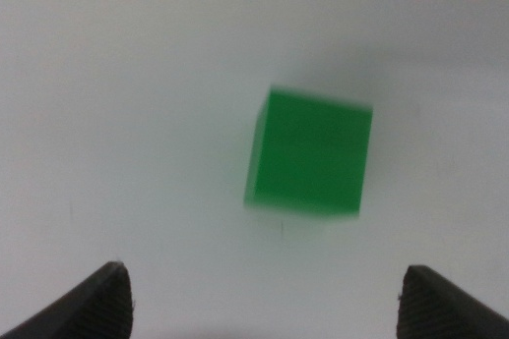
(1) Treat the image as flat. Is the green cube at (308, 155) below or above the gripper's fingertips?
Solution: above
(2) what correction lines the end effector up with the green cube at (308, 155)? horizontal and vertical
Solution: right 2.4 centimeters, up 1.1 centimeters
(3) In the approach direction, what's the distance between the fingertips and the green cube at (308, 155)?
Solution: about 9.4 centimeters
